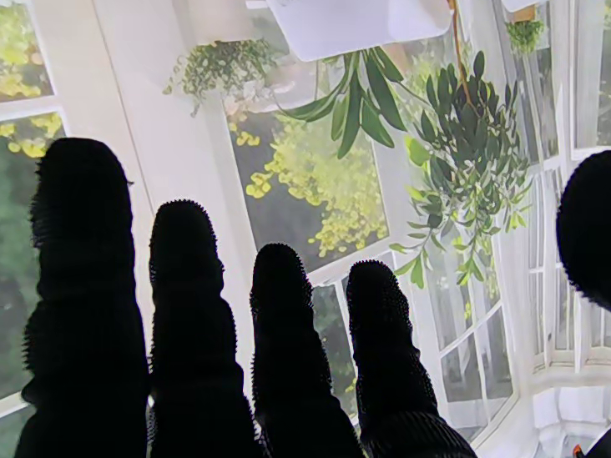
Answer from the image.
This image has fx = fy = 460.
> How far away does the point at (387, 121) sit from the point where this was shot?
Approx. 21.5 in
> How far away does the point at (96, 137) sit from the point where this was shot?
Approx. 14.2 in
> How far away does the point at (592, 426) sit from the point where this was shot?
Approx. 38.9 in
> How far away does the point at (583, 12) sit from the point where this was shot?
Approx. 36.3 in
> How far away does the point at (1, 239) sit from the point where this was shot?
Approx. 12.8 in
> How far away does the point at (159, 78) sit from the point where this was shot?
Approx. 15.0 in
